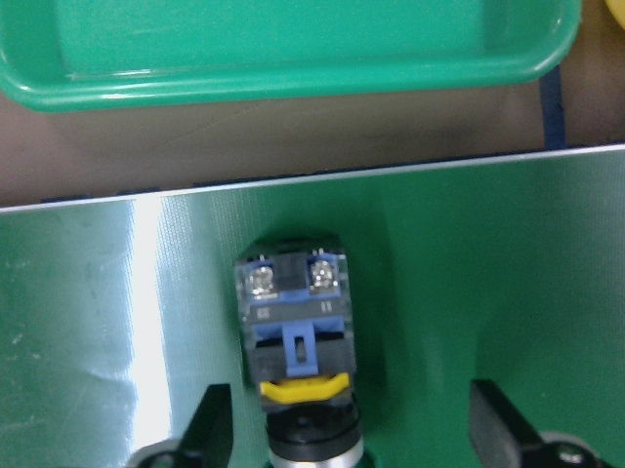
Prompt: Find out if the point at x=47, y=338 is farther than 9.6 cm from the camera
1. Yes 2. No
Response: 1. Yes

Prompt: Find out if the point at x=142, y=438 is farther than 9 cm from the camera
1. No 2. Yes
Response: 2. Yes

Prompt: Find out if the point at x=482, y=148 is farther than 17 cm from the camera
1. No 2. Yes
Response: 2. Yes

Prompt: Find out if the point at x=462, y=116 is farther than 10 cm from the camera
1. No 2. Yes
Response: 2. Yes

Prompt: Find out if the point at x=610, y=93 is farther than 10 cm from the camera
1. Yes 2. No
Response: 1. Yes

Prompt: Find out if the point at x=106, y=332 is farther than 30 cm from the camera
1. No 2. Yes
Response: 1. No

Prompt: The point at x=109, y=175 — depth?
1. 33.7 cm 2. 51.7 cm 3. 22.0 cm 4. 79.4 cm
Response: 3. 22.0 cm

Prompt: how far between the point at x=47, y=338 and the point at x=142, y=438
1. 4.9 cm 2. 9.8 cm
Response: 1. 4.9 cm

